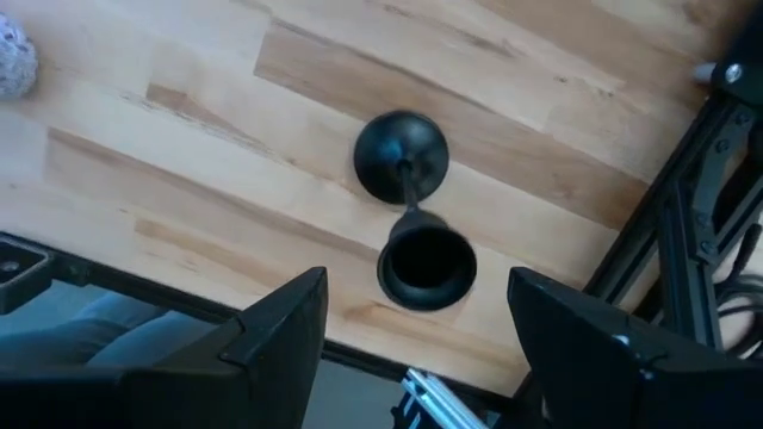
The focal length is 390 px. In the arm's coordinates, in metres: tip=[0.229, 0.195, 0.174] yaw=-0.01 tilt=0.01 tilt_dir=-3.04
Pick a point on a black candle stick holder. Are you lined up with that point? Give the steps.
Black candle stick holder: at (427, 261)
Where the gripper would land: (420, 244)
Gap right in the image ≈ 0.002 m
Gap up in the image ≈ -0.007 m
Image right, in the arm's axes = (cos(yaw), sin(yaw)) = (cos(-0.01), sin(-0.01)) = (1.000, -0.010)
Image up, in the arm's axes = (-sin(yaw), cos(yaw)) = (0.010, 1.000)
Move = gap right × image right + gap up × image up = 0.002 × (1.000, -0.010) + (-0.007) × (0.010, 1.000) = (0.002, -0.007) m
Target = tip + move = (0.229, 0.195) + (0.002, -0.007) = (0.231, 0.188) m
Length of the move = √(0.002² + (-0.007)²) = 0.007 m
Lined up (within 0.02 m)? 0.007 < 0.02, so yes
